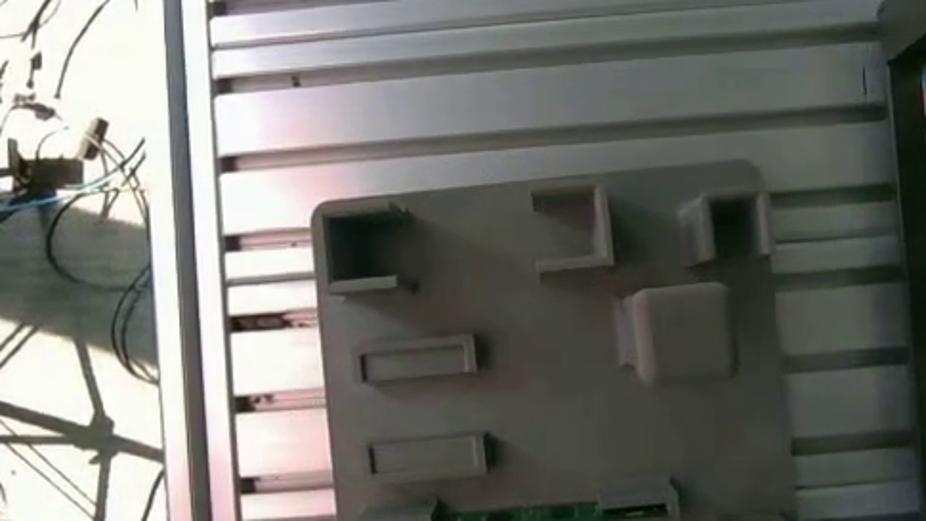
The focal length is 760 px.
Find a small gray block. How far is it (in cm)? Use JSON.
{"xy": [676, 338], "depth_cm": 22.2}
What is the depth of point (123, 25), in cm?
123.3
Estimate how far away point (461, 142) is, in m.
0.37
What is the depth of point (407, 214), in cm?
35.8
